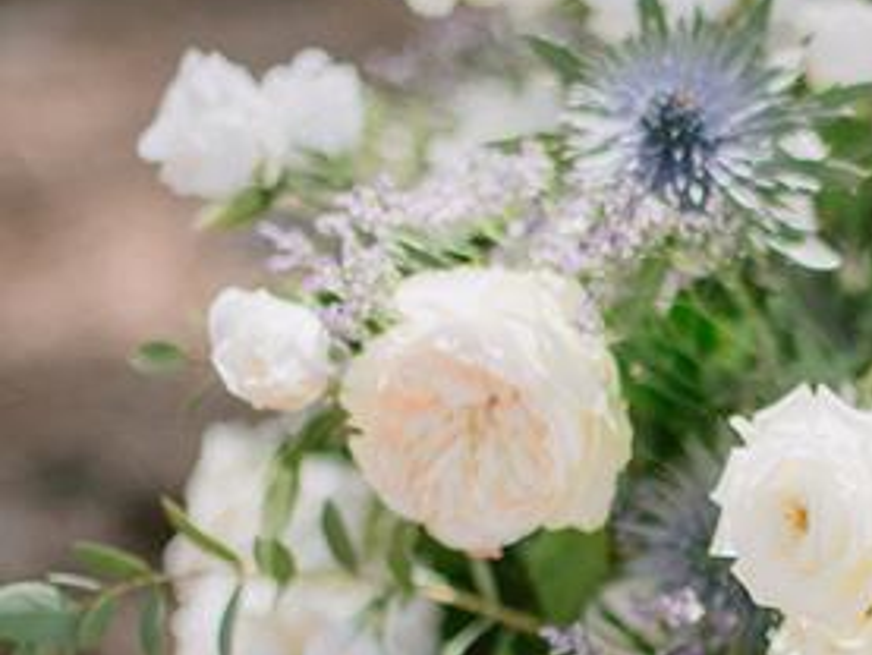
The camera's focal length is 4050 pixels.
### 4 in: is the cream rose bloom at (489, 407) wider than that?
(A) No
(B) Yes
A

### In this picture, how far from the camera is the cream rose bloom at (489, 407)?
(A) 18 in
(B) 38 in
B

